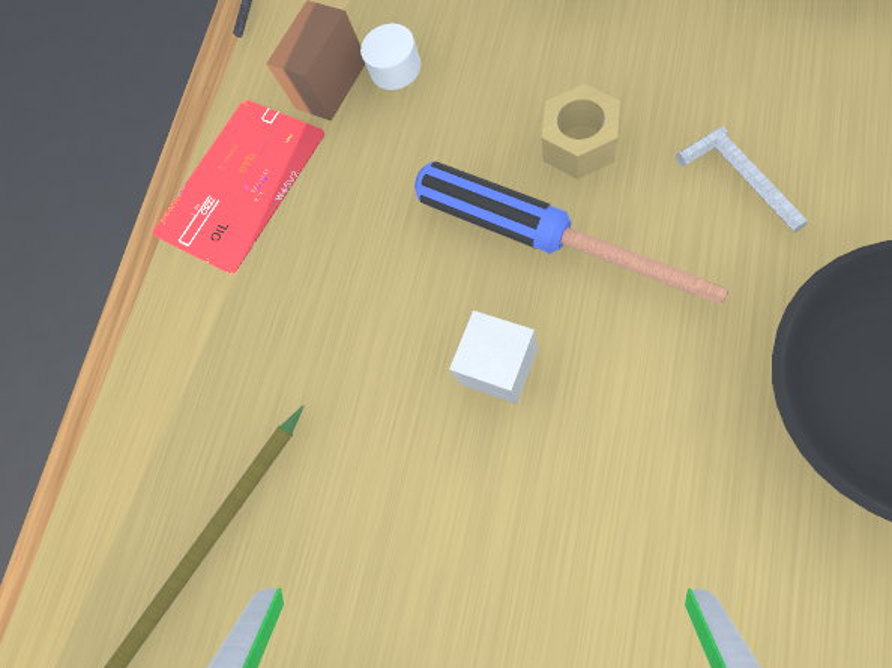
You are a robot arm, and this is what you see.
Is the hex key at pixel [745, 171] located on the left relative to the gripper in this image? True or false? False
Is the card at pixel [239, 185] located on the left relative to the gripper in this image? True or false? True
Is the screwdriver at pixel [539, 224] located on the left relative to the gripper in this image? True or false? False
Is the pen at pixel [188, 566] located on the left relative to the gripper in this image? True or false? True
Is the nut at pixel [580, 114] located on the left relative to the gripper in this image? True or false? False
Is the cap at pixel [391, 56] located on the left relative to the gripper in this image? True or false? True
